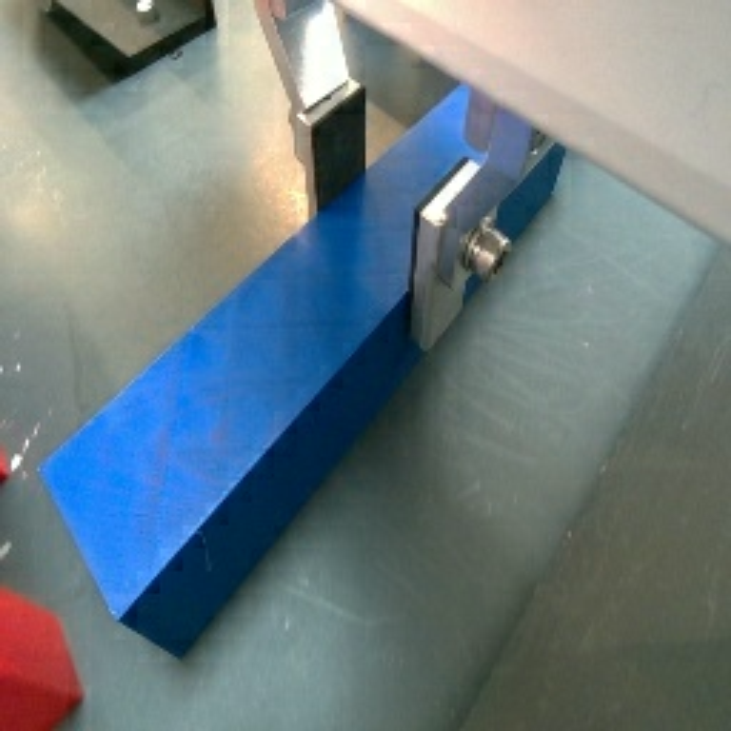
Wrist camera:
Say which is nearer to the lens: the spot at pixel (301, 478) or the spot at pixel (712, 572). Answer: spot at pixel (712, 572)
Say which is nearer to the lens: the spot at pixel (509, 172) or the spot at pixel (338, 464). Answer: spot at pixel (509, 172)
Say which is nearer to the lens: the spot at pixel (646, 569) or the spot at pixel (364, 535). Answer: spot at pixel (646, 569)
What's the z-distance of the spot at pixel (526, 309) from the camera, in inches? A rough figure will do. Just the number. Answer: 7
